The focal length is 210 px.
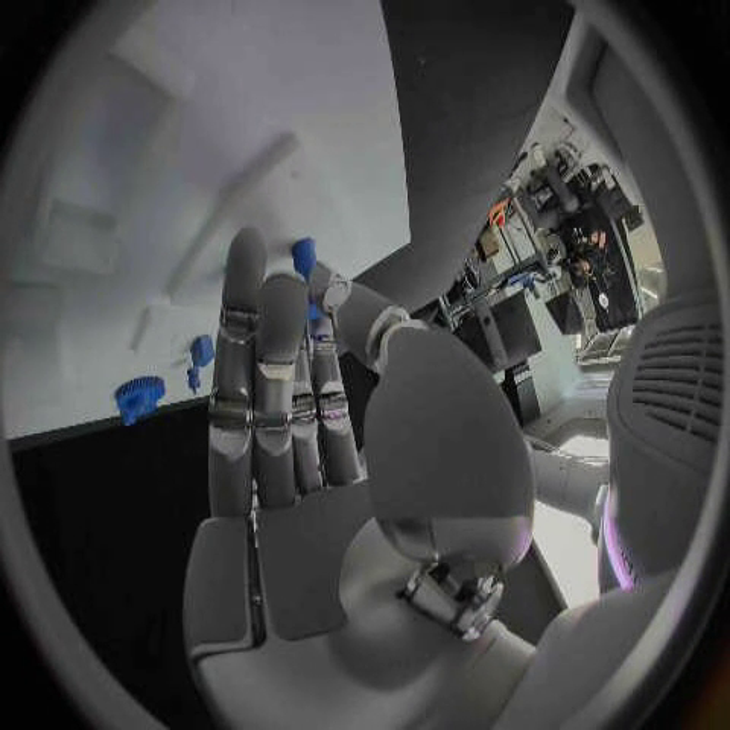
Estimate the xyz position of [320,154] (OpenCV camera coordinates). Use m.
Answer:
(-0.018, -0.080, 0.077)

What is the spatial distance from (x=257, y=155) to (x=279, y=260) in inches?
2.72

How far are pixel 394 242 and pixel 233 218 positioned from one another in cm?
15.4

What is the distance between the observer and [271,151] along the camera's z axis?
0.065 metres

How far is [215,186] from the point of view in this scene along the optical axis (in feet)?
0.207

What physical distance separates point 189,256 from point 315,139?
82mm

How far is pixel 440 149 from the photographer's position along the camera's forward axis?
10.4 centimetres

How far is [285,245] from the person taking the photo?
120 mm

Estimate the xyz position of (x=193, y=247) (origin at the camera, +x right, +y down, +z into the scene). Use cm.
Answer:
(-8.7, -5.0, 8.1)

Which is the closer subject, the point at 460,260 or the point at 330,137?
the point at 330,137

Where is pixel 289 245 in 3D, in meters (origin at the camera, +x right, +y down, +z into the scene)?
(-0.046, -0.063, 0.122)

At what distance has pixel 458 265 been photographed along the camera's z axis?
375 mm

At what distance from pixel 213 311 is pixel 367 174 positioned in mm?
136

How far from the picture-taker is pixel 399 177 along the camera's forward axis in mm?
113

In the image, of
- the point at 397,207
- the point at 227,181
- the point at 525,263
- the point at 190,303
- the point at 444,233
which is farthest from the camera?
the point at 525,263

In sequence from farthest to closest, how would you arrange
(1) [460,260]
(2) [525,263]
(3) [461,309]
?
(3) [461,309], (2) [525,263], (1) [460,260]

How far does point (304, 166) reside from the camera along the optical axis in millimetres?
79

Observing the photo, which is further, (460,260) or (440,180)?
(460,260)

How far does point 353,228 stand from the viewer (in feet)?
0.470

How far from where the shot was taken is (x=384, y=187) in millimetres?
117

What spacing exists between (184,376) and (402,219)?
283mm

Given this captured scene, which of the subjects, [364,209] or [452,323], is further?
[452,323]

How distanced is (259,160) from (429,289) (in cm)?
45.4
